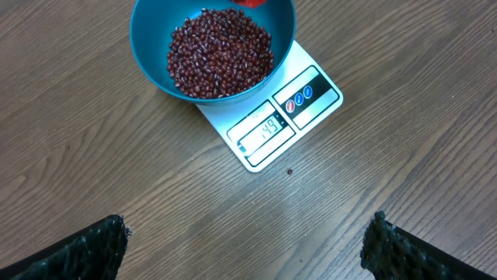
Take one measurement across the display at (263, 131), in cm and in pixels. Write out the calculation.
Physical size ≈ 5.1 cm
Endpoints: (245, 147), (277, 121)
Size in pixels = √((277 - 245)² + (147 - 121)²) = 41 px
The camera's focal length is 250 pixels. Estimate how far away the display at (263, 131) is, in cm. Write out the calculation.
Depth = focal length × physical size / size in pixels = 250 × 5.1 / 41 = 31.1 cm
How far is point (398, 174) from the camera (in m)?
0.306
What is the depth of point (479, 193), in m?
0.296
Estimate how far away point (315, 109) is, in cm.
31.2
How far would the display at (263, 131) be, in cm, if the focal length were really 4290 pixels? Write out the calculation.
Depth = focal length × physical size / size in pixels = 4290 × 5.1 / 41 = 533.6 cm
